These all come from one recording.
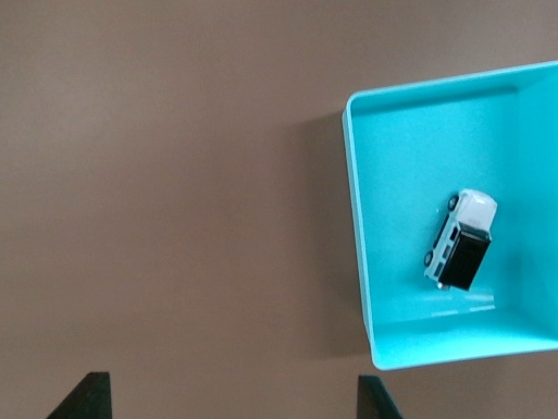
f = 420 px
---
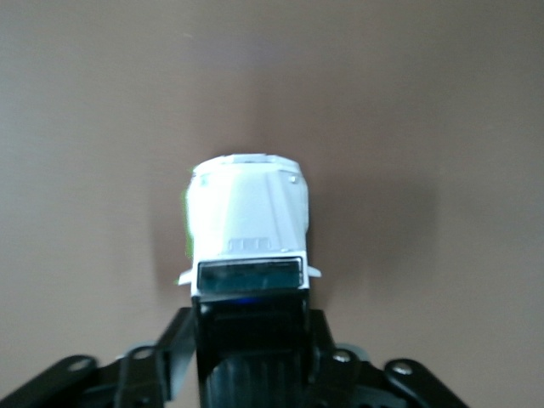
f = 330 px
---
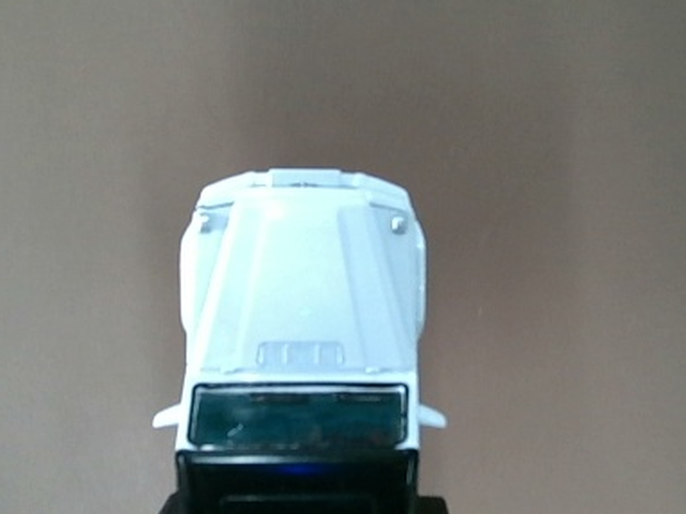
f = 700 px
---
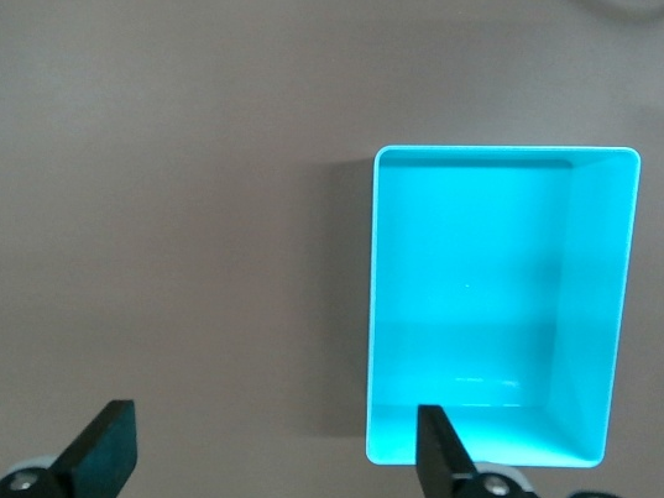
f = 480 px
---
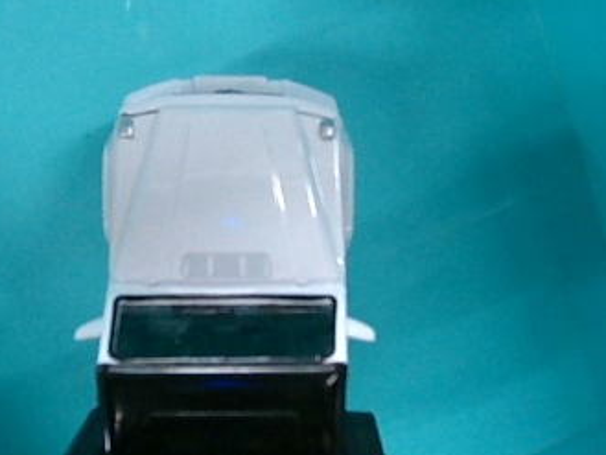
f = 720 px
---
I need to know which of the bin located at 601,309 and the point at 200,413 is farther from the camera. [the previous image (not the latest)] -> the point at 200,413
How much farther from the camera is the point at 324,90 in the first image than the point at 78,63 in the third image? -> 307 mm
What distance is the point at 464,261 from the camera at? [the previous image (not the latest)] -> 560 mm
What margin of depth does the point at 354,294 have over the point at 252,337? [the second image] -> 49 mm
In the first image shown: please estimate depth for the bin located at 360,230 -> 484 mm
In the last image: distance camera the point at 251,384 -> 130 mm
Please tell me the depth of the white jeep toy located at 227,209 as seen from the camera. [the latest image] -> 138 mm
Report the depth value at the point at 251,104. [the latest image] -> 143 mm
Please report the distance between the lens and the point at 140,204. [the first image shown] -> 565 mm
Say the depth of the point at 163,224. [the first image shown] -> 569 mm
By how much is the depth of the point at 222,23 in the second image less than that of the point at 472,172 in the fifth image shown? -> 55 mm
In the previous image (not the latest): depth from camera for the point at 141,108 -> 517 mm
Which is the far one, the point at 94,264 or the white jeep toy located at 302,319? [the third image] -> the point at 94,264
